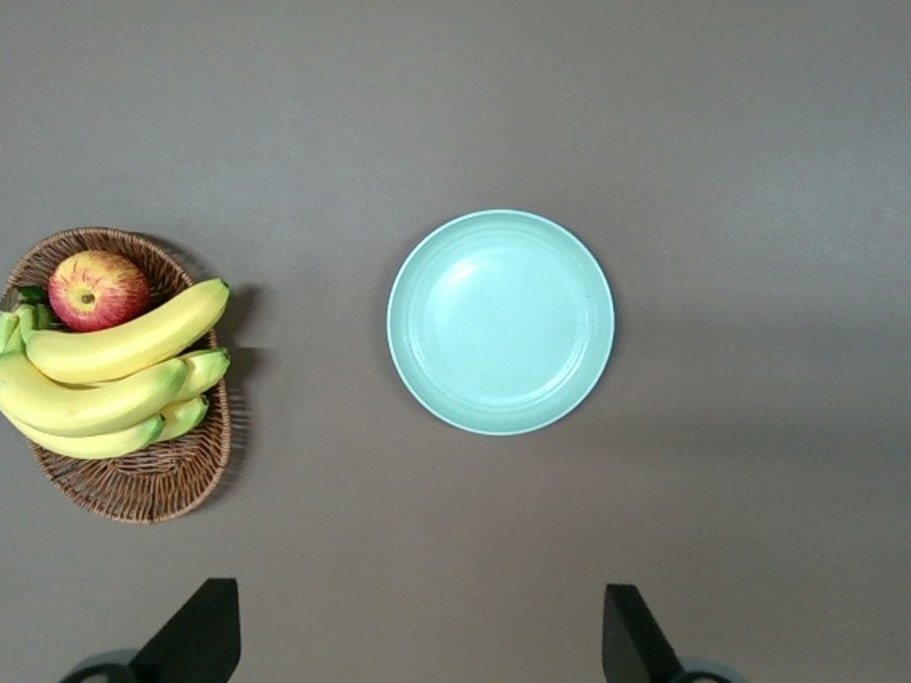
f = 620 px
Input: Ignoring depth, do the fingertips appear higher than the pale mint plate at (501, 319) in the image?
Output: no
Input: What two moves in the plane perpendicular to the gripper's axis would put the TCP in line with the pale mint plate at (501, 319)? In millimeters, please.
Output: right: 46 mm and up: 87 mm
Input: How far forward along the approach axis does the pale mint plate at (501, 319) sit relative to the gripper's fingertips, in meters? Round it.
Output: 0.41 m
